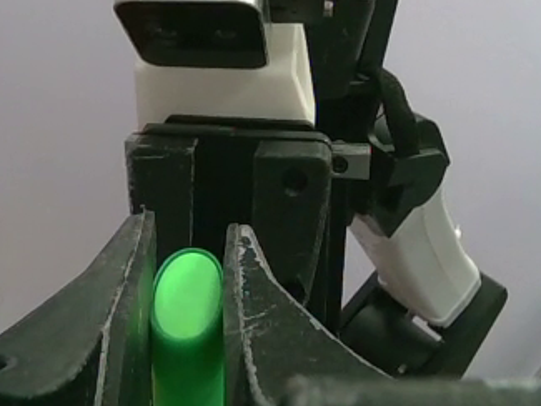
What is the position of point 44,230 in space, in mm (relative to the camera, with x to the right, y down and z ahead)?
(-304, 37, 861)

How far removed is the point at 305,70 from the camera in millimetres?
205

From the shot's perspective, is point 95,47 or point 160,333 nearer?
point 160,333

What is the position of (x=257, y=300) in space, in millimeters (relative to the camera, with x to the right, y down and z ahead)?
(-2, 14, 100)

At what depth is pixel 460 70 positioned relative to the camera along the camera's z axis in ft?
2.622

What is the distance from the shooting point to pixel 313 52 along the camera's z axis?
258 mm

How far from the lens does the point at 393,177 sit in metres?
0.313

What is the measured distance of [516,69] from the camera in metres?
0.795

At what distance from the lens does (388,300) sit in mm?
504

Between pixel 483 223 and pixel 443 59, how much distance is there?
8.19 inches

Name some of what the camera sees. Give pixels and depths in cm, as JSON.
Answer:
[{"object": "green cap", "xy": [187, 345], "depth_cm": 11.6}]

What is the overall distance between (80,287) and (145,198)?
8.9 cm

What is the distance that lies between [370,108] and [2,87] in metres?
0.681

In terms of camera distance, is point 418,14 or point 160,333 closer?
point 160,333

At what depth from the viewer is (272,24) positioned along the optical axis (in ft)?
0.606

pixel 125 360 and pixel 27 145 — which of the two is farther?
pixel 27 145

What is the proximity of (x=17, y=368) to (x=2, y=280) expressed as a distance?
87.3cm

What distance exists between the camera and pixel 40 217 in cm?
86.0
